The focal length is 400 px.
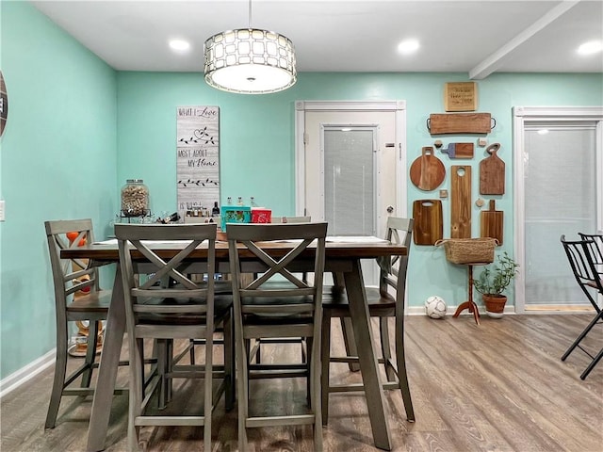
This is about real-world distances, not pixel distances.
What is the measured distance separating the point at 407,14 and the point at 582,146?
2.64 meters

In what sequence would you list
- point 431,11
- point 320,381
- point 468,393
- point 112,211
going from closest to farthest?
1. point 320,381
2. point 468,393
3. point 431,11
4. point 112,211

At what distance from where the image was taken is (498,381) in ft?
8.07

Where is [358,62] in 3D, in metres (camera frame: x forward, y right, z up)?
(3.88, 0.55, 1.58)

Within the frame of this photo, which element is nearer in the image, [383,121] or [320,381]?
[320,381]

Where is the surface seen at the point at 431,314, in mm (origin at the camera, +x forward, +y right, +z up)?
(3953, 1274, -875)

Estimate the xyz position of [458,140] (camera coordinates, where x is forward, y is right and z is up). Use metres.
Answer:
(4.13, 1.61, 0.88)

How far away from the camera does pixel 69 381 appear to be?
1968 mm

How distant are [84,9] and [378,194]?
115 inches

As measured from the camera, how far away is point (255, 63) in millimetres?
1994

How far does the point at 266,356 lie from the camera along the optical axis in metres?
2.89

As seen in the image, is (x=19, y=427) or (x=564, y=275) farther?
(x=564, y=275)

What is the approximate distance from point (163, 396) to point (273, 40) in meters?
1.92

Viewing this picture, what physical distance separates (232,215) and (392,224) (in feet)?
3.16

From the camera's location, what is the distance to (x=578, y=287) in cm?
421

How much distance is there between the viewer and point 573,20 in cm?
292

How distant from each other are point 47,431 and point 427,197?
11.8ft

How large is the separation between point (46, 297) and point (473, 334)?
3358 millimetres

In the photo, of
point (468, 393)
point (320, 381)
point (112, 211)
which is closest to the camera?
point (320, 381)

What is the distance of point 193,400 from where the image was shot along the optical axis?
7.32ft

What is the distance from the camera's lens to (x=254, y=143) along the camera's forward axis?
13.5 feet

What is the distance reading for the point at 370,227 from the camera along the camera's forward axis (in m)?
4.16

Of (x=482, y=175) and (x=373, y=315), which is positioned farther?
(x=482, y=175)
